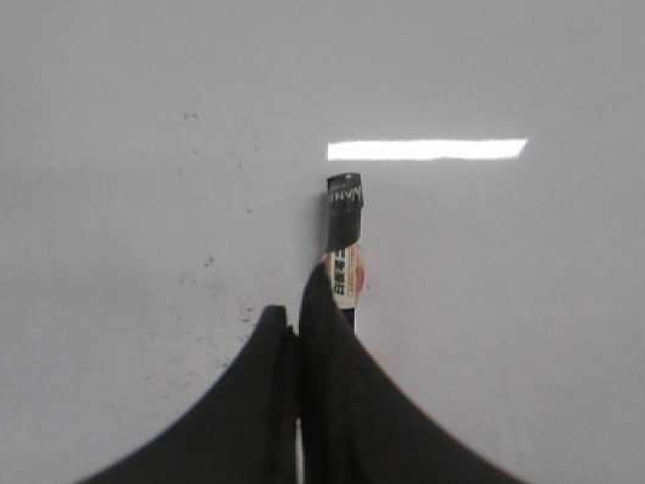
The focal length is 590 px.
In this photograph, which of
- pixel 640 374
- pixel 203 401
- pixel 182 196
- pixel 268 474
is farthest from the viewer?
pixel 640 374

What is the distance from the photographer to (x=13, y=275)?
1.212 feet

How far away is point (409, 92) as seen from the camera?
0.365 meters

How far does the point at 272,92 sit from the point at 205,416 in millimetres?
306

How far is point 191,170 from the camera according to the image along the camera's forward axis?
0.366 meters

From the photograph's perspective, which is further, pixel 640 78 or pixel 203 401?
pixel 640 78

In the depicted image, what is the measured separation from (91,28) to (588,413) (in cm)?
39.6

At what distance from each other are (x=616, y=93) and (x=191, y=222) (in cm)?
27.4

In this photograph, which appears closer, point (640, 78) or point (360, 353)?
point (360, 353)

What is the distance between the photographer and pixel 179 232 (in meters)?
0.369

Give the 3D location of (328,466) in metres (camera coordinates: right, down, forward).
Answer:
(0.001, 0.030, 0.082)

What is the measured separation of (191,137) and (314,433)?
11.50 inches

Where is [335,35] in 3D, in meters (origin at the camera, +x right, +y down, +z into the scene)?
(0.008, -0.127, 0.360)

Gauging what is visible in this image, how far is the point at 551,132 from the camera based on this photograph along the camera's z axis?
1.216 feet

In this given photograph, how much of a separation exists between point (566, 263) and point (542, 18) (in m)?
0.152

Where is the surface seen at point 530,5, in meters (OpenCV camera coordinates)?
(0.127, -0.144, 0.362)

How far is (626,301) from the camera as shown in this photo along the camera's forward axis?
1.269 feet

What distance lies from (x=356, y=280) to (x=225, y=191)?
98 mm

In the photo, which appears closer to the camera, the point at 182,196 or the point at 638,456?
the point at 182,196

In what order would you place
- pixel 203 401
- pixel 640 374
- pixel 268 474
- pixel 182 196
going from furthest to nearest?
pixel 640 374 > pixel 182 196 > pixel 203 401 > pixel 268 474

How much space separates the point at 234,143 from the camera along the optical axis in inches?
14.36

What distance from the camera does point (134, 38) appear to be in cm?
35.8

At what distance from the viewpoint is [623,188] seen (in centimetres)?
37.7
